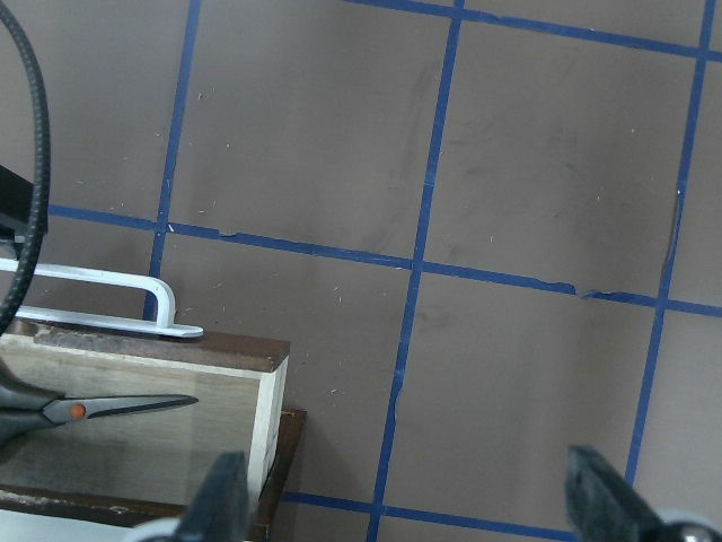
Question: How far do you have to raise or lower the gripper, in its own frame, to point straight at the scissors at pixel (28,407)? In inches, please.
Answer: down by 2.0 inches

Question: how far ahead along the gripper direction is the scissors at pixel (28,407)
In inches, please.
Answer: ~7.0 inches

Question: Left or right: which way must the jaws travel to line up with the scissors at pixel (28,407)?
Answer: left

